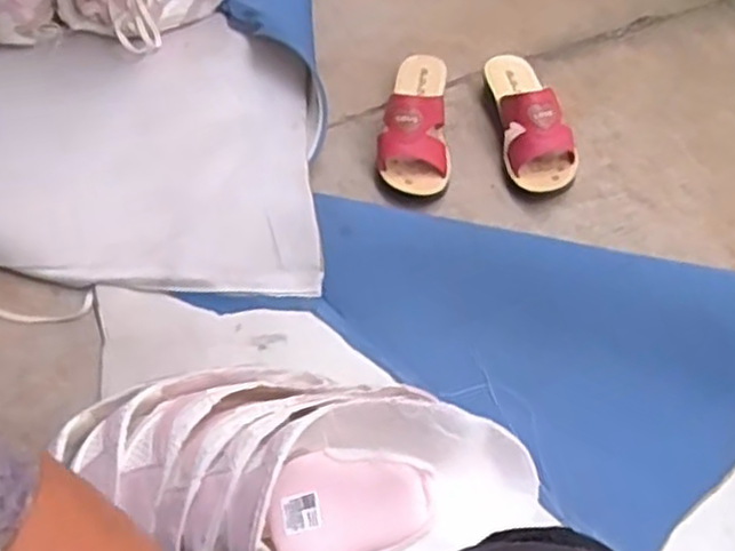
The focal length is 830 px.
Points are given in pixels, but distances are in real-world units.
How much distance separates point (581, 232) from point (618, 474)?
294 mm

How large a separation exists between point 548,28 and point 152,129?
22.55 inches

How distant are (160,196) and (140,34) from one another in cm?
26.8

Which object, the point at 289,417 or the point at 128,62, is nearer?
the point at 289,417

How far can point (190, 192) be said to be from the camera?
985mm

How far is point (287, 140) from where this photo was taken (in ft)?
3.272

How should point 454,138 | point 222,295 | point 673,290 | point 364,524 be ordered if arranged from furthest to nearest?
1. point 454,138
2. point 222,295
3. point 673,290
4. point 364,524

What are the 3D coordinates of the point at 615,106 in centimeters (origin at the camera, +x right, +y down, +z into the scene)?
(32.9, -22.4, 109.3)

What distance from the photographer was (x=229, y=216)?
96.0 cm

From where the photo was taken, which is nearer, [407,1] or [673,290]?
[673,290]

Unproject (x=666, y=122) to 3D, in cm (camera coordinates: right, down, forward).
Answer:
(39.0, -19.9, 107.1)

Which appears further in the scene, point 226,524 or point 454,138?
point 454,138

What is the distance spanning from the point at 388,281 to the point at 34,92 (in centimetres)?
57.7

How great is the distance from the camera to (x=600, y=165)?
3.366 feet

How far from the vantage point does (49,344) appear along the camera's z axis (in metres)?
0.899

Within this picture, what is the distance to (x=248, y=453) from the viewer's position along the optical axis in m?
0.533

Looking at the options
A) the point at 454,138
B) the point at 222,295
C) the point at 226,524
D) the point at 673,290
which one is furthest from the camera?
the point at 454,138

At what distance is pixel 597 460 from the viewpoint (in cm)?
79.2

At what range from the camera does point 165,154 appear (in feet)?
3.343

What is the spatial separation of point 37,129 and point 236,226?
1.079 ft

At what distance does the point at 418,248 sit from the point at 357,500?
0.363m

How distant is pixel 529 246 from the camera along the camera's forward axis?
2.807 ft

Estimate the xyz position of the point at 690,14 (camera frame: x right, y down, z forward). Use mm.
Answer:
(474, -383, 1205)
